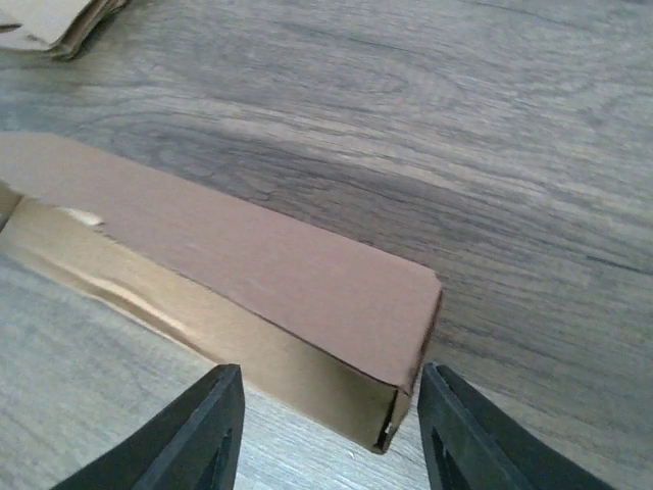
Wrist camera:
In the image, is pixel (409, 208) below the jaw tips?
No.
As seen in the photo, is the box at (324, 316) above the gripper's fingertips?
Yes.
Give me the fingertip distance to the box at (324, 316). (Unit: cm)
Around 1.7 cm, I'd say.
